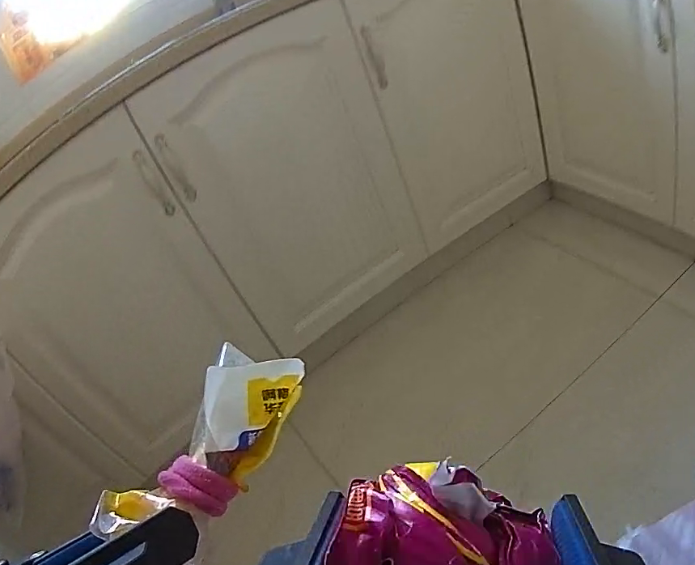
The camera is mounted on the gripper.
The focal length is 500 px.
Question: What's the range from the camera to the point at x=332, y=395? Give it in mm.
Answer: It's about 1125 mm away.

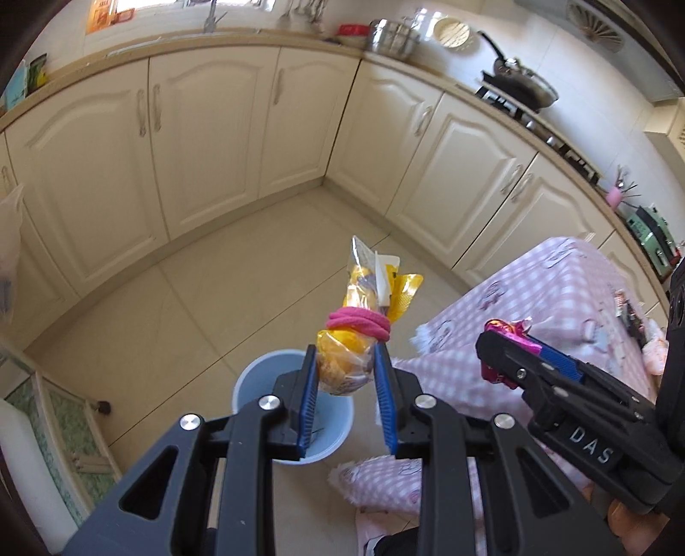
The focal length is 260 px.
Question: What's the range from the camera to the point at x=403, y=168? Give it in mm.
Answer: It's about 1055 mm away.

